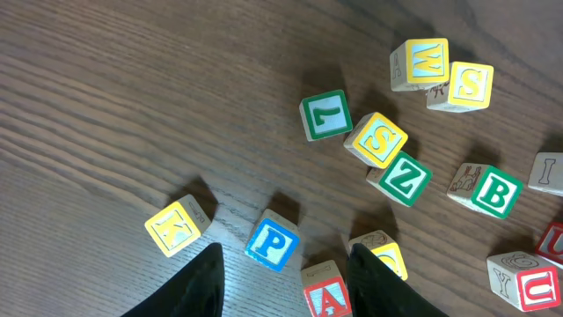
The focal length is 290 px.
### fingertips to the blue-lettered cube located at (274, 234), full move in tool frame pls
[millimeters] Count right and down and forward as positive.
-6, 64, 86

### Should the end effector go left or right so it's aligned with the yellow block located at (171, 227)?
left

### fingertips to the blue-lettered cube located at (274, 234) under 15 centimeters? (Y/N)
Y

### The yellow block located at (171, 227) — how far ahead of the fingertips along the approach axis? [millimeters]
87

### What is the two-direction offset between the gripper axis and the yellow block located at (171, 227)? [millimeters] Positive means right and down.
-78, 59

